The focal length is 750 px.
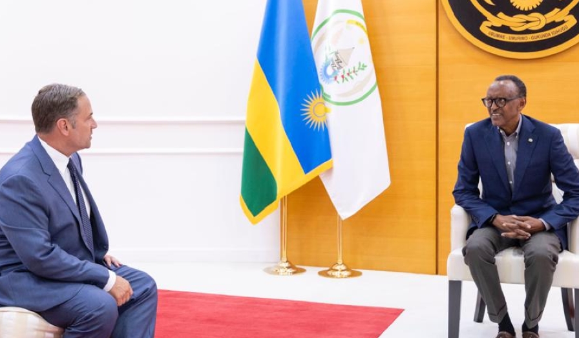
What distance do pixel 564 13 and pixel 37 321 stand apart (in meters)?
3.90

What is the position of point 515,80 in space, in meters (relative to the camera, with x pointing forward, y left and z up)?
(3.57, -1.07, 0.42)

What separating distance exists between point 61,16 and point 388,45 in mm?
2659

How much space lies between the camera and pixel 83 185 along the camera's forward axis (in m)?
2.86

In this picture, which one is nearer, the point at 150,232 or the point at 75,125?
the point at 75,125

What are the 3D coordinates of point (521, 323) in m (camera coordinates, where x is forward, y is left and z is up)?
(4.02, -1.23, -0.82)

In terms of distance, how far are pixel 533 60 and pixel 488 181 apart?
5.67 ft

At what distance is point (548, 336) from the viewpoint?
3763 millimetres

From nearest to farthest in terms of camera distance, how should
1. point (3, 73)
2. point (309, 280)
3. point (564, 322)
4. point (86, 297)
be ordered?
point (86, 297), point (564, 322), point (309, 280), point (3, 73)

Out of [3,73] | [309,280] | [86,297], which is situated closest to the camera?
[86,297]

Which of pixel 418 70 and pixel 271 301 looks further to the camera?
pixel 418 70

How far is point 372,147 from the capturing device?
521 cm

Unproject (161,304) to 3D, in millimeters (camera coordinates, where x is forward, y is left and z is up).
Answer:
(4423, 753, -797)

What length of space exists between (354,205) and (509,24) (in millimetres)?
1607

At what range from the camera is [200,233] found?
5979 millimetres

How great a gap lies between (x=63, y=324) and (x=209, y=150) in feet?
11.3

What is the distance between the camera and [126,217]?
6.06 m

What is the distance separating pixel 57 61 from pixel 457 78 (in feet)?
10.4

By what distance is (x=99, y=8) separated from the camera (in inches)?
238

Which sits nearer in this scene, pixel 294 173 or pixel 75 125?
pixel 75 125

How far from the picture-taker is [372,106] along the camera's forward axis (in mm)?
5198

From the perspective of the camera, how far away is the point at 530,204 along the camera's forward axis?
11.8 ft

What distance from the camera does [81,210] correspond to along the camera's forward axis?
2770 millimetres
